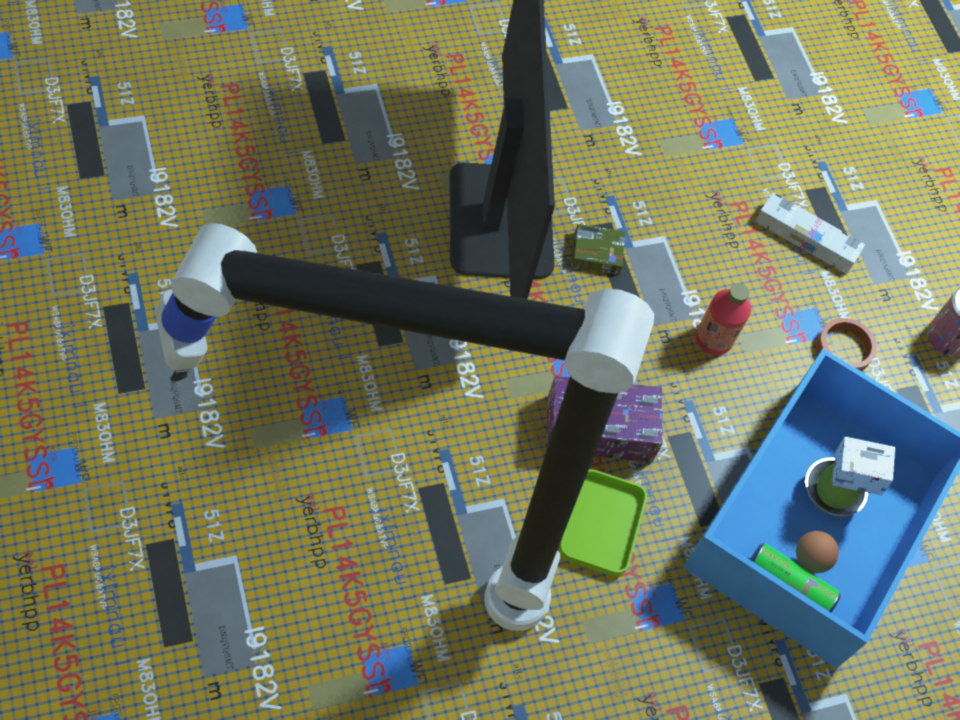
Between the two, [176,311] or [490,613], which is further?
[490,613]

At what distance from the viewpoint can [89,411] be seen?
2.075m

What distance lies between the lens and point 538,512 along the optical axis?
1692 mm

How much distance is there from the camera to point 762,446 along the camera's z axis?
2.050m

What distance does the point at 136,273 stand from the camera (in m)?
2.197

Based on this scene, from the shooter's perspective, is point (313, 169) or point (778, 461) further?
point (313, 169)

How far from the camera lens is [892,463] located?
2047 mm

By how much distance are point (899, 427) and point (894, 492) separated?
101mm

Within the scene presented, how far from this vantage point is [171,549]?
198.9 cm

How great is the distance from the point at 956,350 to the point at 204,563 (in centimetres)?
123.8

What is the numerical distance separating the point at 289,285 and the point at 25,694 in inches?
30.08

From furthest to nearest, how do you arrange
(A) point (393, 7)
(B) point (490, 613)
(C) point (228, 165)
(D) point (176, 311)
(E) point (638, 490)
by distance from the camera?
1. (A) point (393, 7)
2. (C) point (228, 165)
3. (E) point (638, 490)
4. (B) point (490, 613)
5. (D) point (176, 311)

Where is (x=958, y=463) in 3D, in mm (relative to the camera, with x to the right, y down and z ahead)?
(704, 152, 2077)

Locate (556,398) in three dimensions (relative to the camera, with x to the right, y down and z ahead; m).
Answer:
(0.114, 0.057, 2.107)

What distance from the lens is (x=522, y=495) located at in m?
2.096

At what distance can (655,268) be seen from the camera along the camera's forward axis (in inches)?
91.49

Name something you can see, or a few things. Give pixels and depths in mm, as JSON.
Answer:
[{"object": "ball", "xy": [817, 552], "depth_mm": 2026}, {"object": "box", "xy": [863, 466], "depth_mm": 2043}]

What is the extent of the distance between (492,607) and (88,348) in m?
0.723
